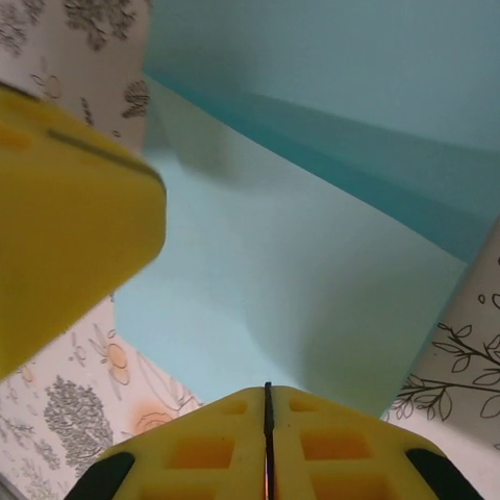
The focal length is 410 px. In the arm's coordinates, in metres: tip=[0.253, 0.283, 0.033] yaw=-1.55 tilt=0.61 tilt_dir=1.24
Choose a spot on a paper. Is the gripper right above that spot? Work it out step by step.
Paper: pixel (323, 281)
Going straight down, the gripper lands at: (308, 365)
Gap right in the picture ≈ 0.005 m
Gap up in the picture ≈ 0.025 m
Picture right, in the arm's axes = (cos(yaw), sin(yaw)) = (cos(-1.55), sin(-1.55)) = (0.021, -1.000)
Picture up, in the arm's axes = (-sin(yaw), cos(yaw)) = (1.000, 0.021)
Move = gap right · picture right + gap up · picture up = 0.005 · (0.021, -1.000) + 0.025 · (1.000, 0.021) = (0.025, -0.004) m
Target = tip + move = (0.253, 0.283) + (0.025, -0.004) = (0.278, 0.279) m
Length of the move = √(0.025² + (-0.004)²) = 0.025 m
Lined up (within 0.02 m)? 0.025 ≥ 0.02, so no
